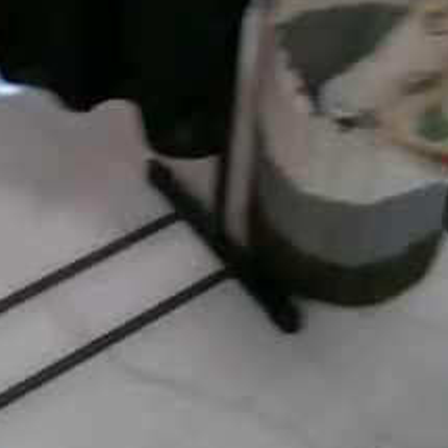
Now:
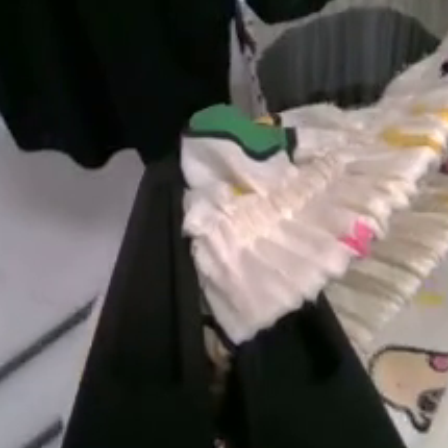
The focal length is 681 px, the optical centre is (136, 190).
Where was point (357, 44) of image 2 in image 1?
[369, 45]
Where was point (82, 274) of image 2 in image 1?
[42, 248]
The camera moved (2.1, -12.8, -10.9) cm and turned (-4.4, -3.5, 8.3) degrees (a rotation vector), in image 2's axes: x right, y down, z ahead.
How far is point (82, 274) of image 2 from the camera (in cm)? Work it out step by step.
Match in image 1: (42, 248)
Lens distortion: small
Without the rotation = (42, 248) rotated by (4.4, 3.5, -8.3) degrees = (90, 205)
Disparity in y = 205 − 274 = -69 px
Pixels from centre = 205 − 190 = 15 px
Depth = (focal length × move down − pixels from centre × move ahead) ÷ disparity = (681 × (-12.8) − 15 × (-10.9)) ÷ (-69) = (-8716.8 − (-163.5)) ÷ (-69) = -8553.3 ÷ (-69) = 124.0 cm
